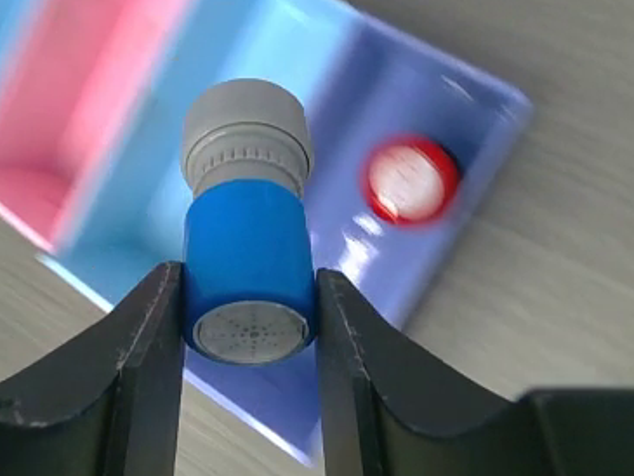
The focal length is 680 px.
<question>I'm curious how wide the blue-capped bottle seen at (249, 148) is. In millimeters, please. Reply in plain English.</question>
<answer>The real-world width of the blue-capped bottle seen at (249, 148) is close to 25 millimetres.</answer>
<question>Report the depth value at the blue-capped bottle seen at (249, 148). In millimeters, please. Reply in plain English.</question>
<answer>The distance from the camera to the blue-capped bottle seen at (249, 148) is 151 millimetres.</answer>
